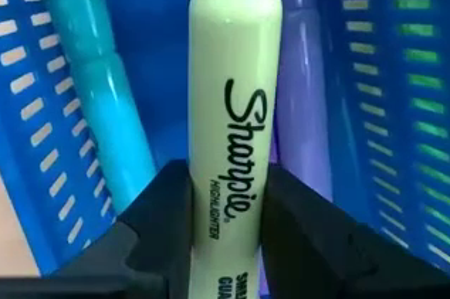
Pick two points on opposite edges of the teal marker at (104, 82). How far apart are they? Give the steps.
Actual size ≈ 1.5 cm
Edge pixels: (77, 91), (126, 76)
Size in pixels = √((126 − 77)² + (91 − 76)²) = 51 px
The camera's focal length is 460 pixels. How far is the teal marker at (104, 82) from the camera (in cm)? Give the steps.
Depth = focal length × actual size ÷ size in pixels = 460 × 1.5 ÷ 51 = 13.5 cm
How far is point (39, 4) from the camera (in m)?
0.131
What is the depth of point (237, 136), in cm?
8.1
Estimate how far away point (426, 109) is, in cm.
12.6
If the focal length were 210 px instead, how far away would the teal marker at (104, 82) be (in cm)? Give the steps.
Depth = focal length × actual size ÷ size in pixels = 210 × 1.5 ÷ 51 = 6.2 cm
